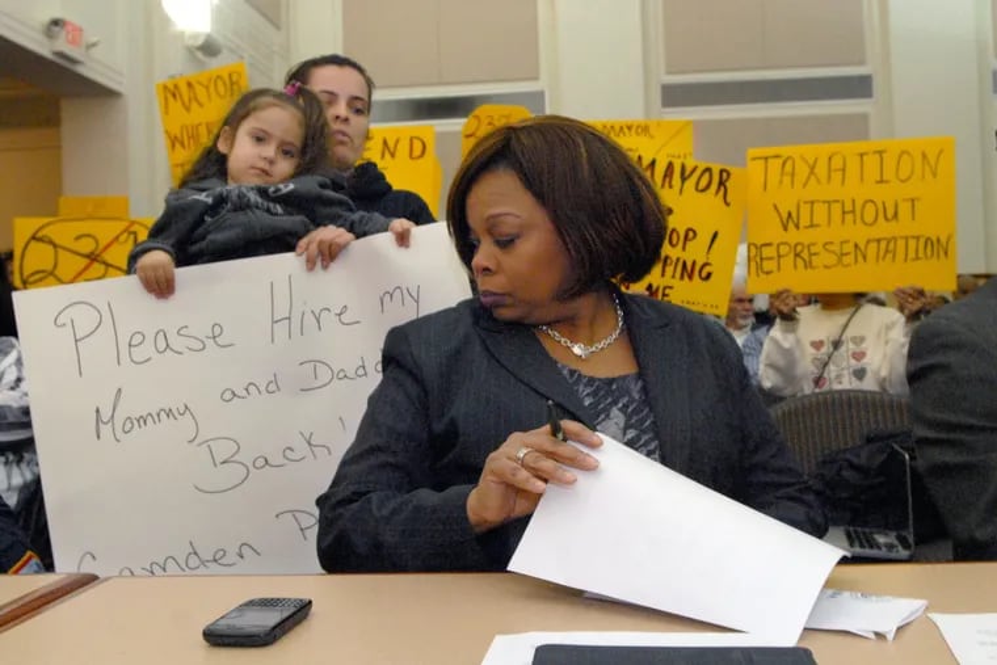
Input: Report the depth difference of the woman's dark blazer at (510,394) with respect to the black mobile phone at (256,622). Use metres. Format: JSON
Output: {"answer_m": 0.30}
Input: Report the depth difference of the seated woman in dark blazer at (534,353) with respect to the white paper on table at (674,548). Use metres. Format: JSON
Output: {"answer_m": 0.29}
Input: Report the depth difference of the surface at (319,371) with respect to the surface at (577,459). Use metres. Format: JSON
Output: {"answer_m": 0.75}
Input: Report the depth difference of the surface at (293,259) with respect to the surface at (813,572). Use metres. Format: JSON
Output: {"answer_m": 0.77}
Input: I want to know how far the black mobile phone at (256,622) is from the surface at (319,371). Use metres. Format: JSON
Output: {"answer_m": 0.83}
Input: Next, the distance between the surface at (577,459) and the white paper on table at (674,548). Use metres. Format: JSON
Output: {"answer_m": 0.11}
